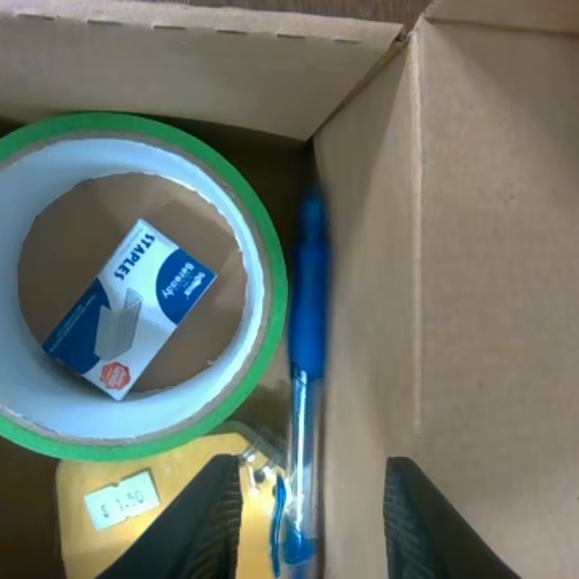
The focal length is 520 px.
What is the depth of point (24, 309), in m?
0.167
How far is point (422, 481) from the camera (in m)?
0.080
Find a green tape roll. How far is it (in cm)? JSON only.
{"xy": [66, 134], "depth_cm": 12.7}
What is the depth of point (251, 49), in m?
0.095
